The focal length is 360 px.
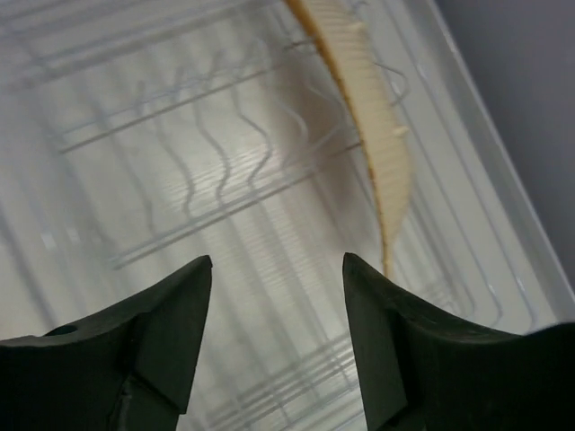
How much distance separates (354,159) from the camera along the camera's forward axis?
35.6 cm

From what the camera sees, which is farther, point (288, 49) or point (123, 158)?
point (288, 49)

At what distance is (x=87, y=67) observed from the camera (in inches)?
12.56

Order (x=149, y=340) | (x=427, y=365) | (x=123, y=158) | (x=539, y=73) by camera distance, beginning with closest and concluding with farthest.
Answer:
(x=427, y=365)
(x=149, y=340)
(x=123, y=158)
(x=539, y=73)

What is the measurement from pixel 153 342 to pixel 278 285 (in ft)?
0.806

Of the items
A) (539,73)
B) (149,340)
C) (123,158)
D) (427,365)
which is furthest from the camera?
(539,73)

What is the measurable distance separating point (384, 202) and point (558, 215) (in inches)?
10.94

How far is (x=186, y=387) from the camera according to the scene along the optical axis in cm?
11.4

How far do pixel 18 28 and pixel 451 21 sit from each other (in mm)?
446

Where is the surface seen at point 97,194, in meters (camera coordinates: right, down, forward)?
(-0.168, -0.021, 0.310)

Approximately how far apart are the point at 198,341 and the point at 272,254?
0.205 metres

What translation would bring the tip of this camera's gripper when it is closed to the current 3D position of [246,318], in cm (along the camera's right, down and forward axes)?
(-3.3, 7.2, 17.3)

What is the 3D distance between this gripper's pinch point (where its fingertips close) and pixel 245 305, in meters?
0.187

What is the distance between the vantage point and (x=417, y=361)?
6.6cm

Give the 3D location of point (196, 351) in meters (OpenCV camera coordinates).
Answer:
(-0.033, 0.047, 0.125)

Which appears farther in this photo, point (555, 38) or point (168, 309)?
point (555, 38)

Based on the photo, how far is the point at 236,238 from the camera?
0.327 m

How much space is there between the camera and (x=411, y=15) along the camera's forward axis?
387 millimetres

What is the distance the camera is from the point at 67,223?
30.3 cm

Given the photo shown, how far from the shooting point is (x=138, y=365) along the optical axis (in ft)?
0.259

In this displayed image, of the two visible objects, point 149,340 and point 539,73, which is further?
point 539,73

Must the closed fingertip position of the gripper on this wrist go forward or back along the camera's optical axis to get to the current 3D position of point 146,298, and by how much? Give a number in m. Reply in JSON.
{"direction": "back", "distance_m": 0.051}

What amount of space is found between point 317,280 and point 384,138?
153 mm

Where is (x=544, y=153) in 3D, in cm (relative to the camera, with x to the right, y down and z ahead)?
(27.6, -7.1, 38.1)

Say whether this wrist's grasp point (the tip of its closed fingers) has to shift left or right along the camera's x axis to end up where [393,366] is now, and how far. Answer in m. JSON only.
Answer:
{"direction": "right", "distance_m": 0.029}

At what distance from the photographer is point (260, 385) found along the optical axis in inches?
12.50

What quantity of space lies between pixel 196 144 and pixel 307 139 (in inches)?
4.20
